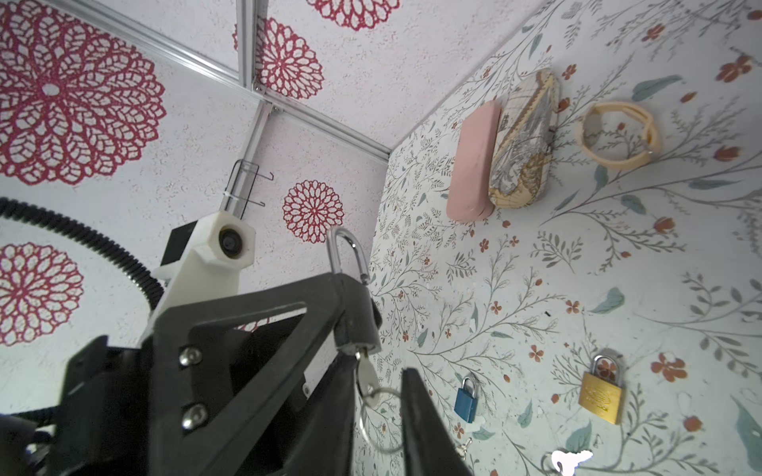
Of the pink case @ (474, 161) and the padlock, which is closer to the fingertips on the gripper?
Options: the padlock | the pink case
the padlock

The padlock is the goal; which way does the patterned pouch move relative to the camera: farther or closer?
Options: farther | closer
closer

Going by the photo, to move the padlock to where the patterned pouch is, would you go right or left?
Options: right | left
right

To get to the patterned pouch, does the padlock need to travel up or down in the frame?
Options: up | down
up

